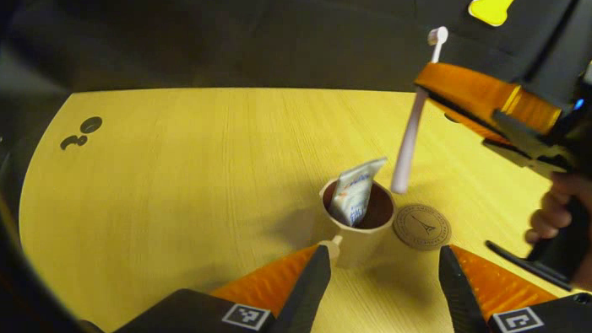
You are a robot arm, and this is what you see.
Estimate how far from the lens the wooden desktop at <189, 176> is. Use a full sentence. The wooden desktop at <189, 176> sits 15.1 inches from the camera.
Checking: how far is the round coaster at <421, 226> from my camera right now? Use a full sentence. From the lens, the round coaster at <421, 226> is about 13.8 inches away.
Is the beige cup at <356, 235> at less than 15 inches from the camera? Yes.
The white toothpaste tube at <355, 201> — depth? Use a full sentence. From where the picture was taken, the white toothpaste tube at <355, 201> is about 9.6 inches away.
